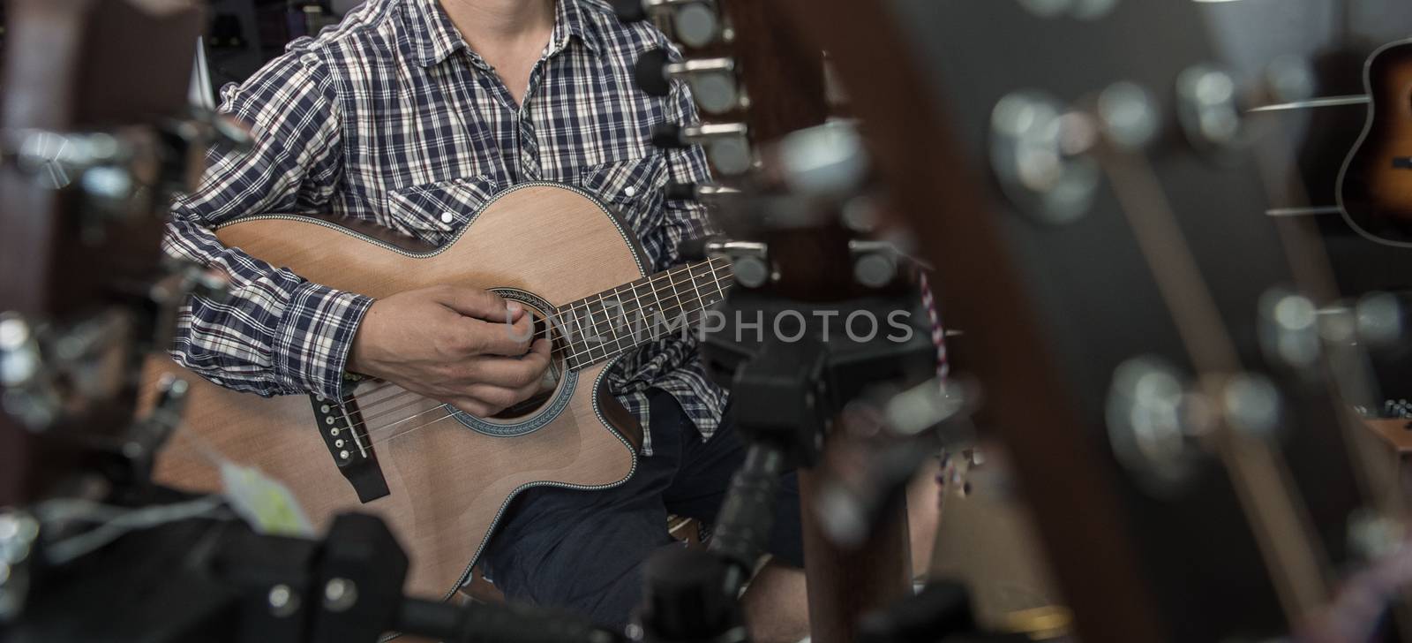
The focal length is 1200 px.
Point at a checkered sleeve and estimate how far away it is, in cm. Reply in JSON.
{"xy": [261, 293], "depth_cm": 110.8}
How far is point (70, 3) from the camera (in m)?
0.536
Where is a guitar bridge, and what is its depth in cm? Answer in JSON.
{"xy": [349, 447], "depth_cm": 114.4}
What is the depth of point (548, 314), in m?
1.183
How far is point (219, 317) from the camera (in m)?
1.113
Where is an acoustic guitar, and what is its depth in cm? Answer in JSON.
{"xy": [434, 437], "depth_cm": 116.0}
